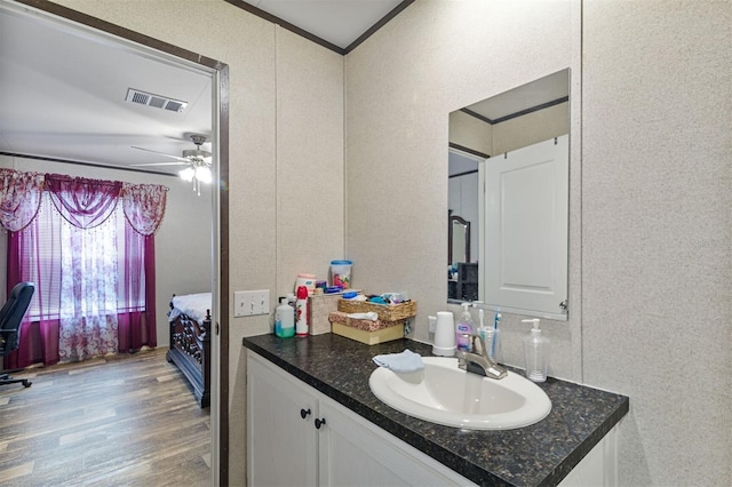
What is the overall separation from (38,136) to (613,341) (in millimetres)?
4598

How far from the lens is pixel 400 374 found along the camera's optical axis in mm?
1140

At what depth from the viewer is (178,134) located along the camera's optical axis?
3238 millimetres

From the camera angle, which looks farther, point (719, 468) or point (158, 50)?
point (158, 50)

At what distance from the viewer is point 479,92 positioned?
131cm

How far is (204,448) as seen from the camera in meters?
2.30

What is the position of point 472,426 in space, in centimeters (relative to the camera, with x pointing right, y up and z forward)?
(24, -41, 76)

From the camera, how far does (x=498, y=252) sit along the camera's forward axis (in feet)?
4.20

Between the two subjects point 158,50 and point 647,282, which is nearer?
point 647,282

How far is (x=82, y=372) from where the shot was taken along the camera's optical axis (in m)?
3.74

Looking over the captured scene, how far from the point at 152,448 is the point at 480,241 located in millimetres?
2484

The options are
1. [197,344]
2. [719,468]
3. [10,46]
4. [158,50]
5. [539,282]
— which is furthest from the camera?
[197,344]

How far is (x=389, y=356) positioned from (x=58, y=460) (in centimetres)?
242

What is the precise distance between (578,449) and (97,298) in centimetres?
503

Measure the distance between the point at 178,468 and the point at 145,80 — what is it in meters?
2.45

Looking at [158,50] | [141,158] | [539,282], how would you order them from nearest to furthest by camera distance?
[539,282] → [158,50] → [141,158]

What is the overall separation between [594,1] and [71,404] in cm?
429

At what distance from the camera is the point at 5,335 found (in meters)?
3.24

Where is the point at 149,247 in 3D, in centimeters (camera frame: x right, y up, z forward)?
(-280, -5, 445)

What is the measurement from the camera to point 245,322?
5.22ft

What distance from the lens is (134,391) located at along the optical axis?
320 centimetres

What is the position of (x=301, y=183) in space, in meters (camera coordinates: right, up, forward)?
(-0.33, 0.31, 1.78)

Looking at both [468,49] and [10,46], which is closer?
[468,49]
